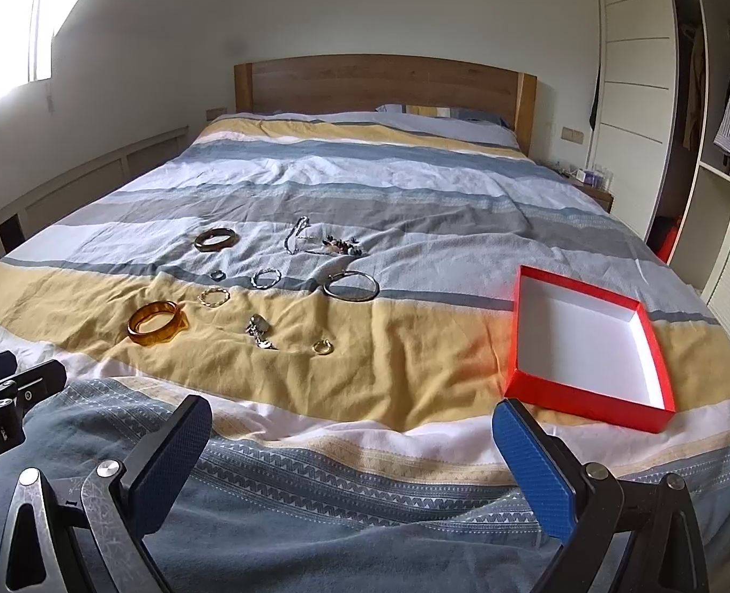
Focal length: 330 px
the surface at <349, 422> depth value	265 millimeters
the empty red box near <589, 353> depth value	334 millimeters
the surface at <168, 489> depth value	64 millimeters
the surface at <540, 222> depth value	646 millimeters
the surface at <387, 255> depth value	499 millimeters
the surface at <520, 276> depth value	417 millimeters
